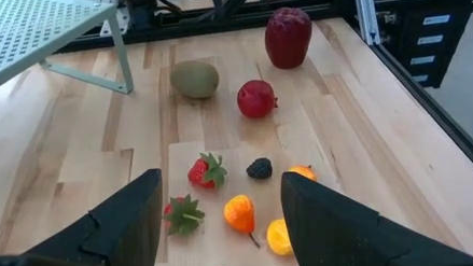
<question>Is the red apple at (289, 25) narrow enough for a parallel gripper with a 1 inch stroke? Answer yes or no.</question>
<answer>no</answer>
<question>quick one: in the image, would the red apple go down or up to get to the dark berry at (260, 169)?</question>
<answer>down</answer>
